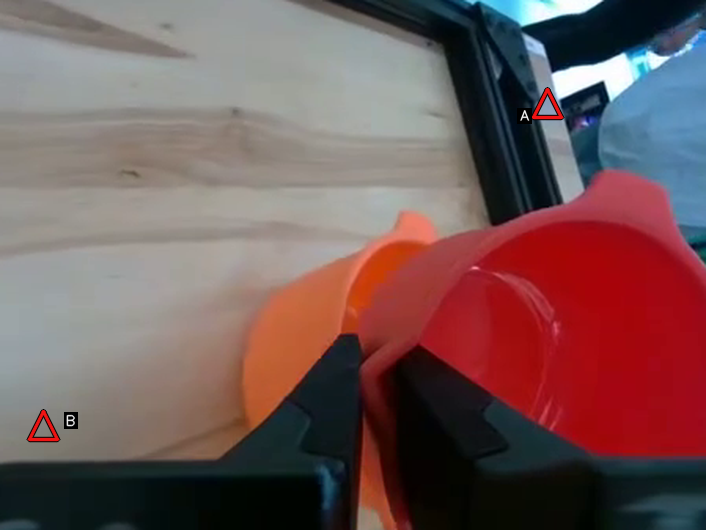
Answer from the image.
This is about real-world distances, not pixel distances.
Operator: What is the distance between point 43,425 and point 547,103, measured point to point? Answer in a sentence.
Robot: The 3D distance between point 43,425 and point 547,103 comes to 45.2 cm.
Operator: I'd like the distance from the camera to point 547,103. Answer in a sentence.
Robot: Measured from the camera, point 547,103 is 45.5 cm away.
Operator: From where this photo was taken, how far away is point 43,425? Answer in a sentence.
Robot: The photo places point 43,425 at a depth of 12.2 cm.
